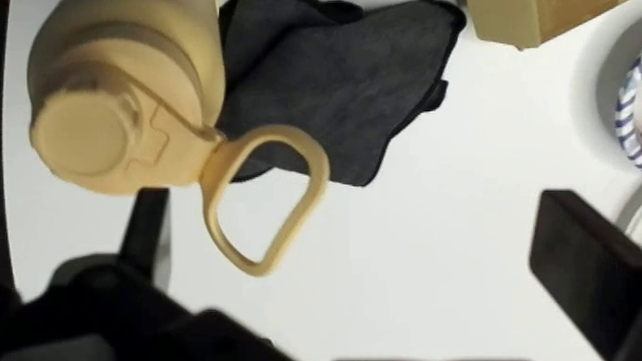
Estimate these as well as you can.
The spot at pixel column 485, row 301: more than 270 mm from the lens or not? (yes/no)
yes
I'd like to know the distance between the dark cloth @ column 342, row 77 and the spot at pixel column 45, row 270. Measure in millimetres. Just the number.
295
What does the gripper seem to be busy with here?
It seems to be reaching over a white surface with several household items, though the exact task isn't clear.
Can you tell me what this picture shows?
A view from a gripper over a white surface, with a tan bottle that has a loop on its lid, a dark grey cloth, part of a yellowish-brown object, and a round item with a blue and white rim at the right edge.
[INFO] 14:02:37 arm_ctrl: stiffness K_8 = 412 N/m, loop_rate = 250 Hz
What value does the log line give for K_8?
412 N/m
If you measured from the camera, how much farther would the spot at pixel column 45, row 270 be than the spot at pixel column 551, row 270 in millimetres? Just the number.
385
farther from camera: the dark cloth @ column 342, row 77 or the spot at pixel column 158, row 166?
dark cloth @ column 342, row 77
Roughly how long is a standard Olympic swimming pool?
50 metres
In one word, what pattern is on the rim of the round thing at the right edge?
Striped
